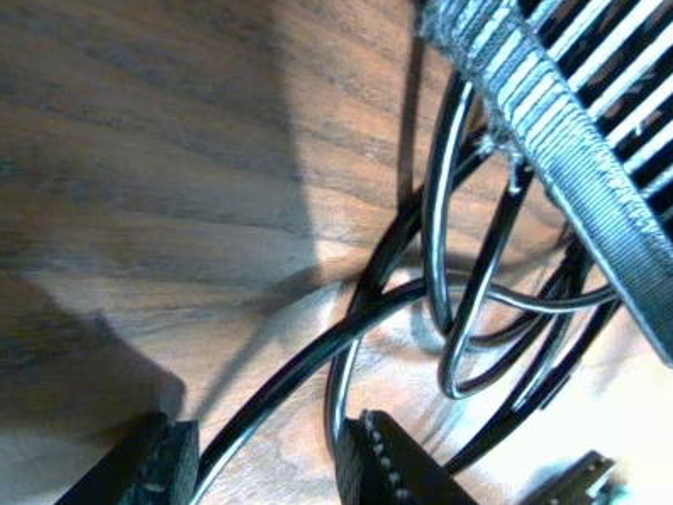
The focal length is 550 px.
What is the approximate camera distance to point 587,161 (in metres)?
0.077

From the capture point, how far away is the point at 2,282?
5.9 centimetres

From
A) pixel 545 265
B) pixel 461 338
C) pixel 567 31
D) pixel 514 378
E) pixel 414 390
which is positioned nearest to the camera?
pixel 567 31

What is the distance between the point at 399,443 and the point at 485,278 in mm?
58

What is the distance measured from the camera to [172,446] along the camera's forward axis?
86 mm

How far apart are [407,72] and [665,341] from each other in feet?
0.186

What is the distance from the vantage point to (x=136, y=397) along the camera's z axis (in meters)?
0.084

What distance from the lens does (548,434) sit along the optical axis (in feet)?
1.193

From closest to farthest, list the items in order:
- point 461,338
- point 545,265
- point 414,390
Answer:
point 461,338 → point 414,390 → point 545,265

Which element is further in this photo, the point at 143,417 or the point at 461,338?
the point at 461,338

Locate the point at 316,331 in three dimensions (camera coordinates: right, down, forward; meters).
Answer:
(-0.005, 0.016, 0.113)

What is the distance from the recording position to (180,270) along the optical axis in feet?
0.258

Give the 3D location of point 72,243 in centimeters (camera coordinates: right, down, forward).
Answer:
(-3.2, -0.1, 6.4)

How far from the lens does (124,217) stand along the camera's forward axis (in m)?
0.067

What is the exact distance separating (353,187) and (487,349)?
0.100 metres

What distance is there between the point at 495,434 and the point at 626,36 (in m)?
0.200

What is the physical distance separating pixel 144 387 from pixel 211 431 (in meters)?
0.024

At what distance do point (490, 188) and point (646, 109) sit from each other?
6.3cm

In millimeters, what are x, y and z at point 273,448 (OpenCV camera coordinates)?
(-14, 44, 124)

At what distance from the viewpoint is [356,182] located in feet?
0.328

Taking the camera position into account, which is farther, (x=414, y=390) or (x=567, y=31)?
(x=414, y=390)

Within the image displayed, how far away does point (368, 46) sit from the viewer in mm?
86

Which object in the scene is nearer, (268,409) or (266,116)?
(266,116)
